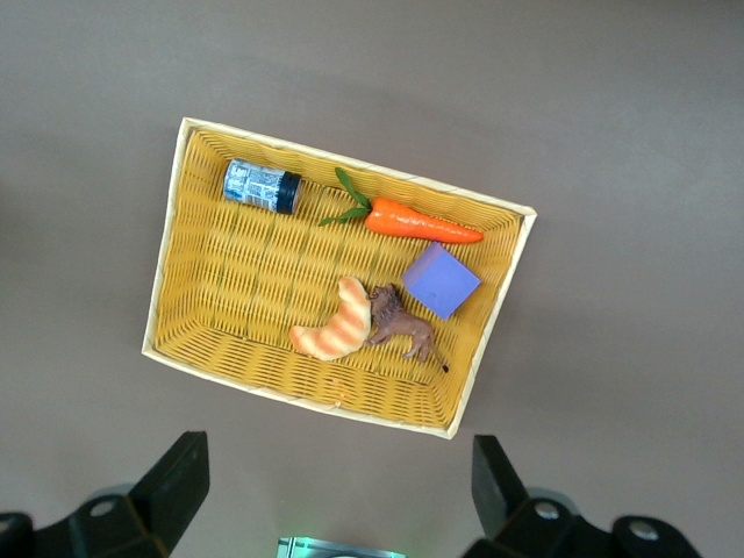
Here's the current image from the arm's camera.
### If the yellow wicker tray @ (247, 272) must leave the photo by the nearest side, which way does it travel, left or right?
left

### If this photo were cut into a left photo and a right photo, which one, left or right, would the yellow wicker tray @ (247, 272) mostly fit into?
left

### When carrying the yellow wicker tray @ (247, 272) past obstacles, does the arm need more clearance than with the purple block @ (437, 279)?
yes

